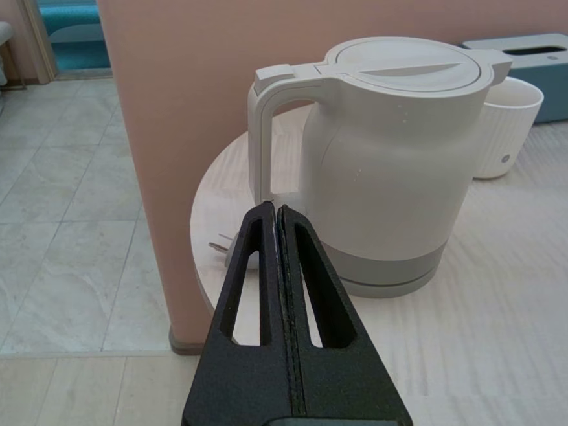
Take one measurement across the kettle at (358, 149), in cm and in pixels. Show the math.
Actual span ≈ 18.4 cm
Edge pixels: (248, 113), (467, 186)
Span in the image = √((467 - 248)² + (186 - 113)²) = 231 px
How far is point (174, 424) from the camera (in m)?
1.076
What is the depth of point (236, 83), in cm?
70.8
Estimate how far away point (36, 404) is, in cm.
113.0
